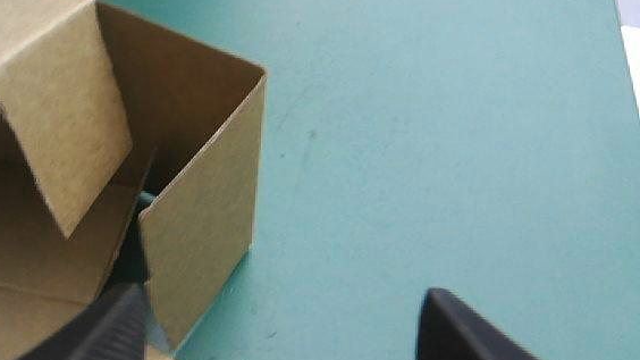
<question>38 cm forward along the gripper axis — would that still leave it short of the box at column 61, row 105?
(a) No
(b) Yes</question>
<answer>a</answer>
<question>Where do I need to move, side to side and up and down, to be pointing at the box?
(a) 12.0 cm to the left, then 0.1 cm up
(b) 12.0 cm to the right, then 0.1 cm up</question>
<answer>a</answer>
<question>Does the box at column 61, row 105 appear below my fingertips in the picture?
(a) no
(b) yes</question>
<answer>a</answer>
